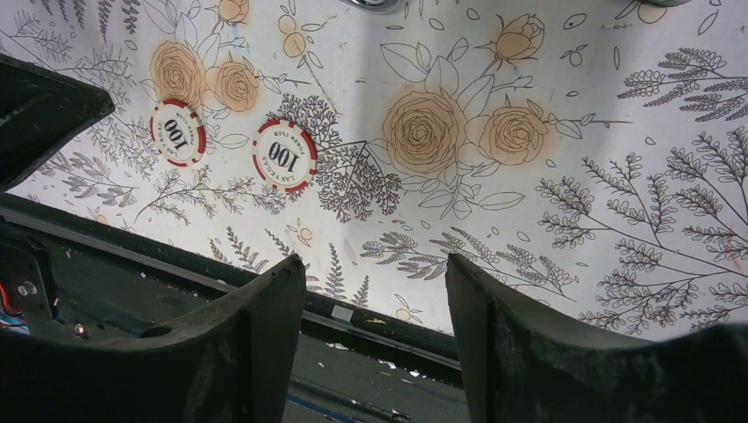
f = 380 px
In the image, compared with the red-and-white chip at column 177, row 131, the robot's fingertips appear lower.
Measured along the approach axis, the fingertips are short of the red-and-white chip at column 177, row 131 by 4.2 inches.
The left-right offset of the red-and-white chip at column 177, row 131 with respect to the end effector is 4.8 inches left.
